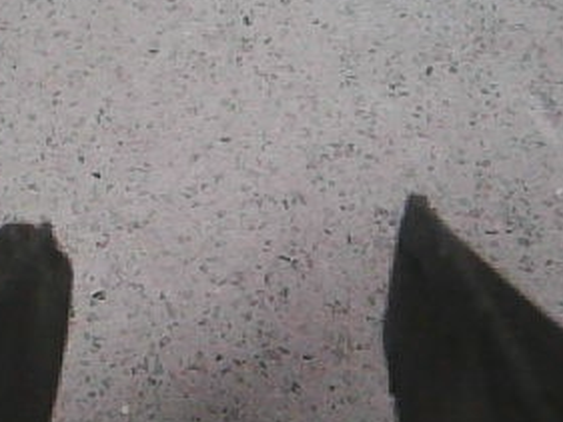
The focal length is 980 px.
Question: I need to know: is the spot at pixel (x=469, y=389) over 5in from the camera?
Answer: Nope.

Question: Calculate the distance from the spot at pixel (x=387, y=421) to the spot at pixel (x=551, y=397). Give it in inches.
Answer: 7.9in.

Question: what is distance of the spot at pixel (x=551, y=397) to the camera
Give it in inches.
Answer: 3.4in.

